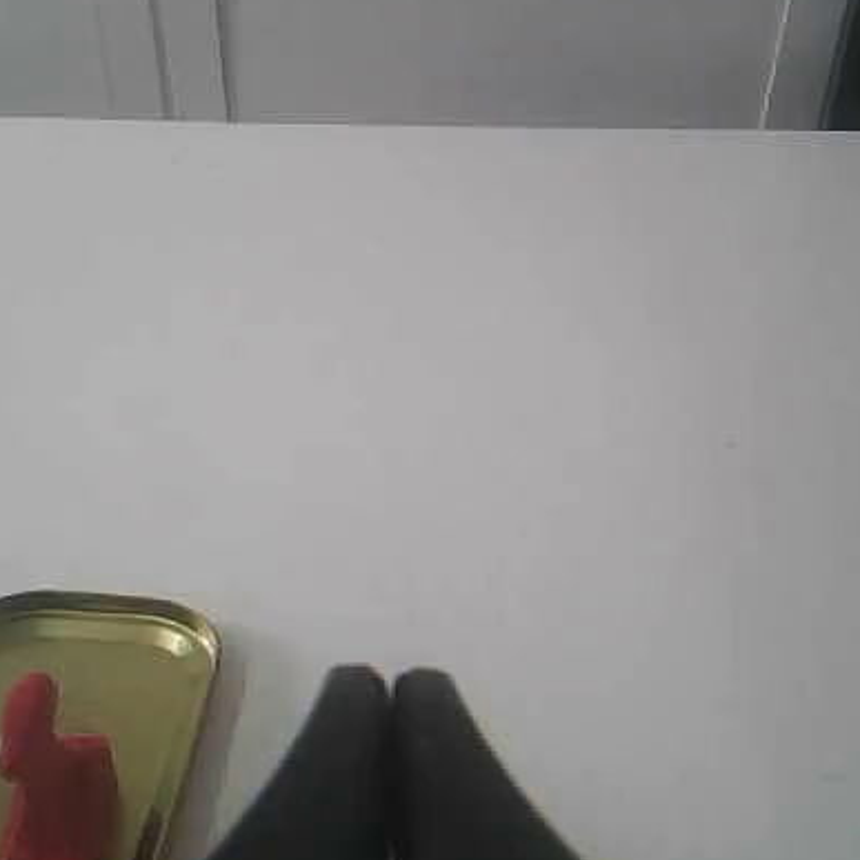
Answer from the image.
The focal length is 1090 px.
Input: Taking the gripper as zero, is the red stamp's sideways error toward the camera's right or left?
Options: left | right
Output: left
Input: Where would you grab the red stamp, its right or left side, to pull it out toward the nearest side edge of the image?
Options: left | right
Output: left
